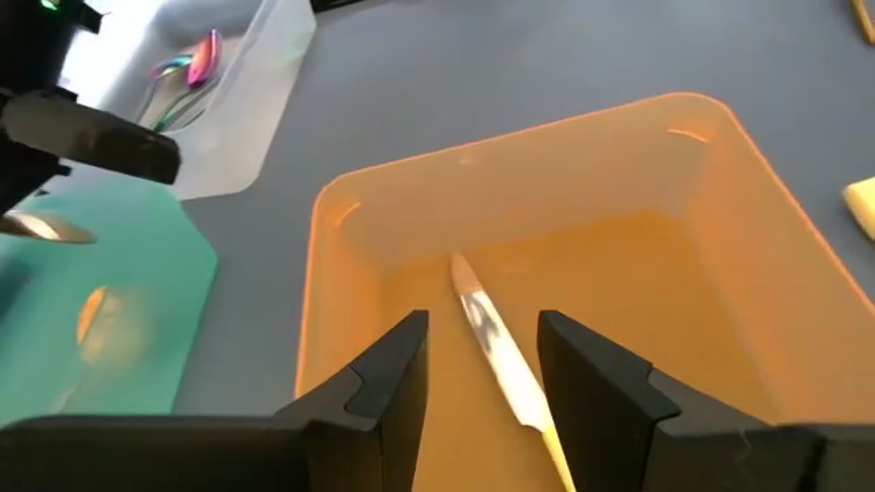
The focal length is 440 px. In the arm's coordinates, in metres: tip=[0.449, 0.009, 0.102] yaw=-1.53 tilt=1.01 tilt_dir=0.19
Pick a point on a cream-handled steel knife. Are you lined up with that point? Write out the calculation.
Cream-handled steel knife: pixel (521, 388)
Going straight down, the gripper lands at: (522, 438)
Offset right in the image ≈ 0.003 m
Offset up in the image ≈ 0.020 m
Image right, in the arm's axes = (cos(yaw), sin(yaw)) = (cos(-1.53), sin(-1.53)) = (0.041, -0.999)
Image up, in the arm's axes = (-sin(yaw), cos(yaw)) = (0.999, 0.041)
Move = offset right × image right + offset up × image up = 0.003 × (0.041, -0.999) + 0.020 × (0.999, 0.041) = (0.020, -0.002) m
Target = tip + move = (0.449, 0.009) + (0.020, -0.002) = (0.469, 0.007) m
Distance to move = √(0.020² + (-0.002)²) = 0.02010 m
Lined up (within 0.02 m)? 0.02010 ≥ 0.02, so no
